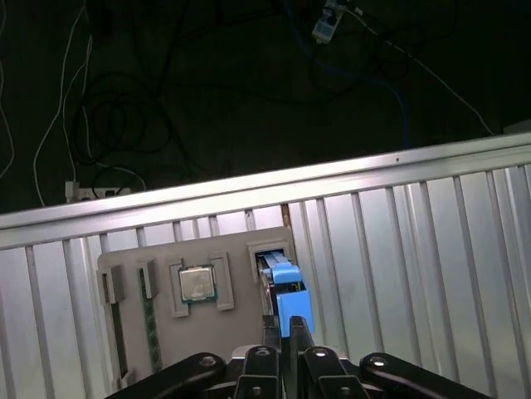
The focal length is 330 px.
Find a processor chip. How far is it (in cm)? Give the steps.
Location: (197, 284)
Opposite edges: (195, 267), (199, 301)
Span in the image = sqrt((199 - 195)**2 + (301 - 267)**2) = 34 px
Real span ~ 3.5 cm
Distance = focal length * real span / span in the image = 330 * 3.5 / 34 = 34.0 cm
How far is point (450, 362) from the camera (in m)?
0.365
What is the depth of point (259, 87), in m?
1.199
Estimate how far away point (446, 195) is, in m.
0.371
